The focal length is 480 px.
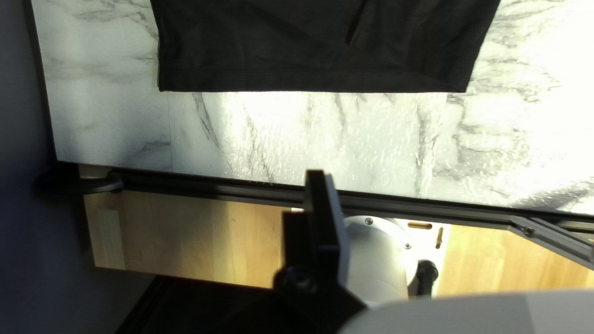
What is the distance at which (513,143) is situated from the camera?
1.721 ft

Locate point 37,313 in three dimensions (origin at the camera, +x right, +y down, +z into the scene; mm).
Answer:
(-346, 195, 611)

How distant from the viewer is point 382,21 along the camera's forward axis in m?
0.49

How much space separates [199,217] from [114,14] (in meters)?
0.26

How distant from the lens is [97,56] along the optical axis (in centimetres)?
54.9

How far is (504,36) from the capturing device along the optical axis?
1.600ft

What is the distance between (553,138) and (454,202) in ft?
0.39

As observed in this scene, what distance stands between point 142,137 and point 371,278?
321 mm

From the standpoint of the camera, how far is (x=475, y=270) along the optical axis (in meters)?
0.59

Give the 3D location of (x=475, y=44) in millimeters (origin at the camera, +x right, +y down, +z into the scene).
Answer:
(174, -119, 490)

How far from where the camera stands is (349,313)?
0.09 meters

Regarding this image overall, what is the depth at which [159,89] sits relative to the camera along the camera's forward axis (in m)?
0.55

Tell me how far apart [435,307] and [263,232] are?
55.0cm

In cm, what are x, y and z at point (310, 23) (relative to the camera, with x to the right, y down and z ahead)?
(1.3, -14.7, 50.4)

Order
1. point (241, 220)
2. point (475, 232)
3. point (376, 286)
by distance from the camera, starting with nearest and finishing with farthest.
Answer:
point (376, 286) → point (475, 232) → point (241, 220)

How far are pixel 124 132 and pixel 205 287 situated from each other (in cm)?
51.0

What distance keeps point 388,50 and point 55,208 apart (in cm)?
47.2

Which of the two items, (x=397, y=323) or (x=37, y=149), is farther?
(x=37, y=149)

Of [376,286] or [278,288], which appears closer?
[278,288]

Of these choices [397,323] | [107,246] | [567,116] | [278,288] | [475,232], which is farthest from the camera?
[107,246]

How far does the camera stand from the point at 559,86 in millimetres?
497

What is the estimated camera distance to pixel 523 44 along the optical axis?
1.600 ft

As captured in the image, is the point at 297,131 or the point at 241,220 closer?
the point at 297,131
